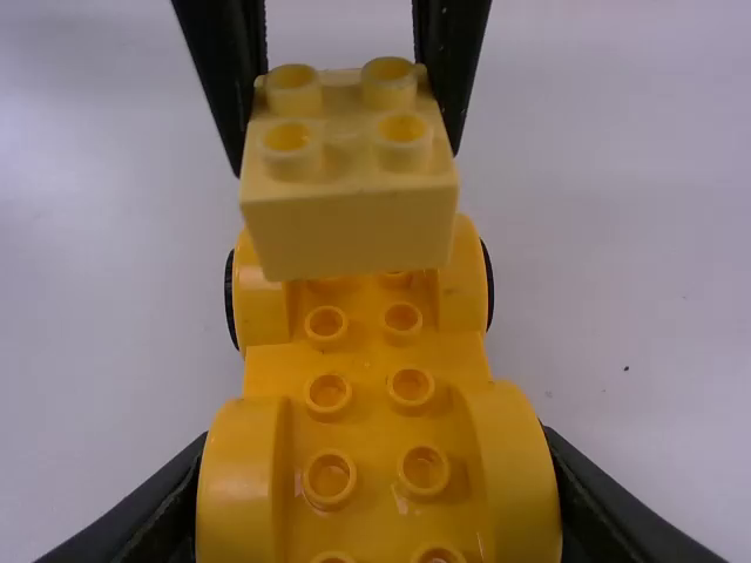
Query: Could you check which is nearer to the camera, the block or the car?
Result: block
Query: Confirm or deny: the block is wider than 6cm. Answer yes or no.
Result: no
